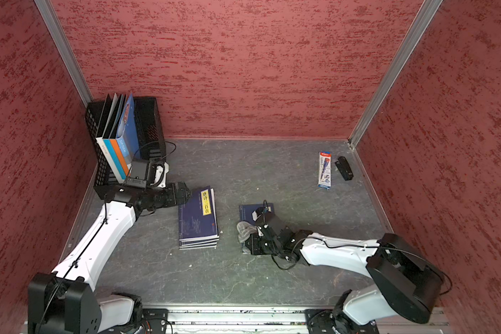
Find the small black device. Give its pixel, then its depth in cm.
(342, 164), 109.7 cm
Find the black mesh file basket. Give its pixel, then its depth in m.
(153, 138), 1.158 m
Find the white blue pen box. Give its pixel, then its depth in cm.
(324, 157), 115.5 cm
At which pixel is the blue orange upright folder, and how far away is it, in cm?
(128, 135), 83.6 cm
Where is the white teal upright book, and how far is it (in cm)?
(103, 138), 80.5 cm
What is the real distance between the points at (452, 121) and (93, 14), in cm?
114.2
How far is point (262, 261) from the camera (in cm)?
87.8
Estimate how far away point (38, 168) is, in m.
0.80
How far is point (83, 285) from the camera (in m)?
0.41
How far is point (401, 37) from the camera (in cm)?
90.3
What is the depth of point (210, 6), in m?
0.81
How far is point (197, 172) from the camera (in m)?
1.11
